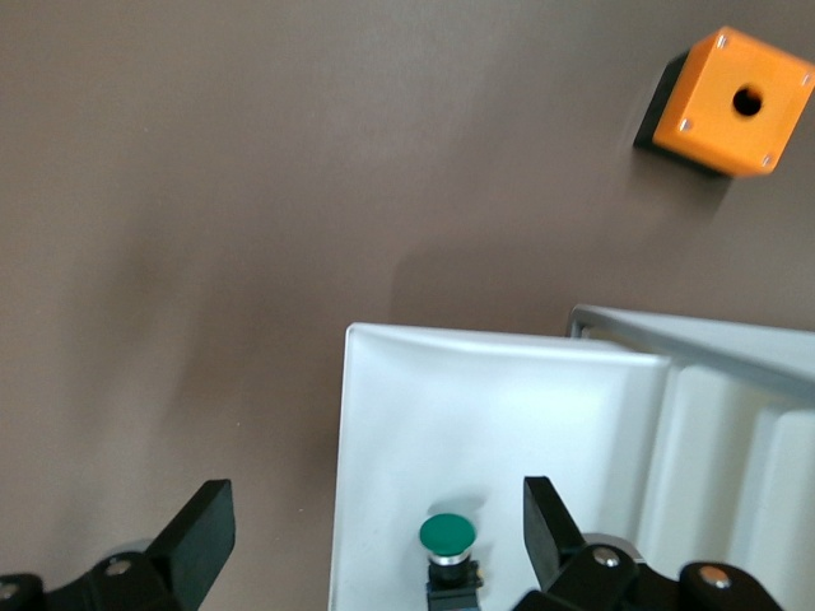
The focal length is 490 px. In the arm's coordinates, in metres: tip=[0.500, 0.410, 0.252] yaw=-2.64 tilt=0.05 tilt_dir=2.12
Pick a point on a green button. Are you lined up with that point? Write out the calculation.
Green button: at (448, 533)
Going straight down, the gripper lands at: (391, 355)
Error right in the picture: about 0.038 m
Error up in the picture: about -0.122 m
Picture right, in the arm's axes = (cos(yaw), sin(yaw)) = (cos(-2.64), sin(-2.64)) = (-0.877, -0.481)
Picture up, in the arm's axes = (-sin(yaw), cos(yaw)) = (0.481, -0.877)
Move = error right * picture right + error up * picture up = 0.038 * (-0.877, -0.481) + (-0.122) * (0.481, -0.877) = (-0.092, 0.089) m
Goal = tip + move = (0.500, 0.410) + (-0.092, 0.089) = (0.408, 0.499) m
Length of the move = sqrt((-0.092)^2 + 0.089^2) = 0.128 m
Lined up (within 0.02 m)? 0.128 >= 0.02, so no
